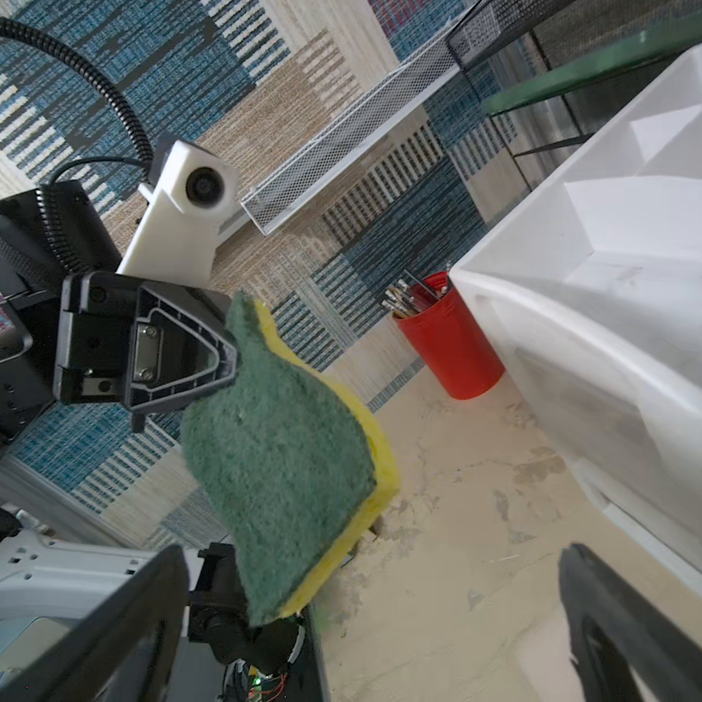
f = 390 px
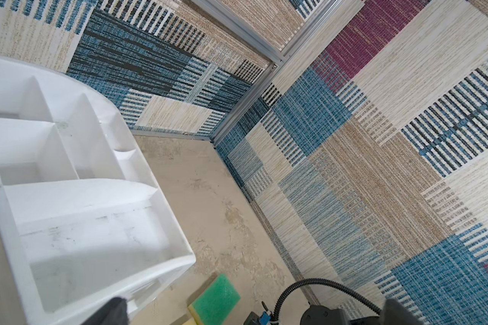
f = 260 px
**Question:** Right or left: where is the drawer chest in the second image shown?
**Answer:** left

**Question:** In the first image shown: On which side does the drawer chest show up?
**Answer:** right

